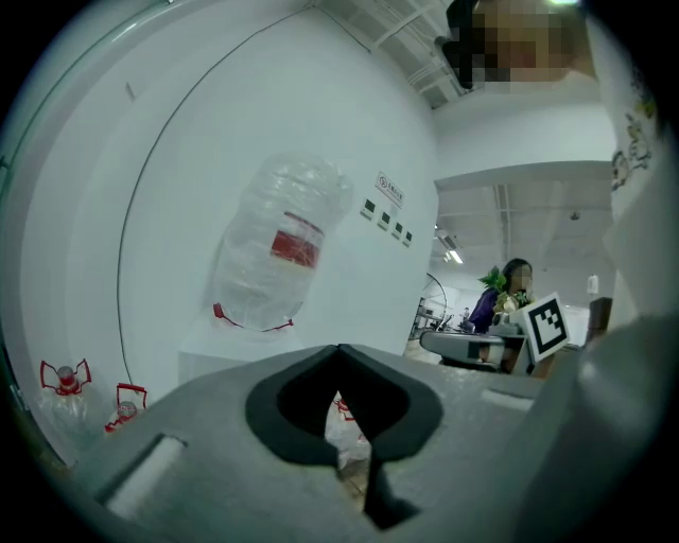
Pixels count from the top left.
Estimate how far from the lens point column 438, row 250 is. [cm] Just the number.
475.7
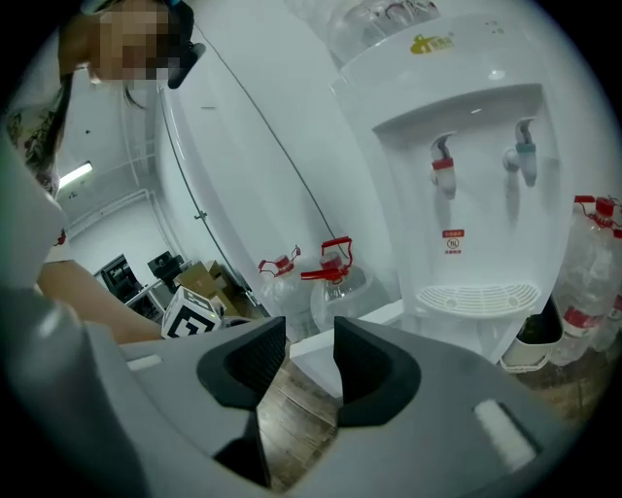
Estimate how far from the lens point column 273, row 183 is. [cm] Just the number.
62.2
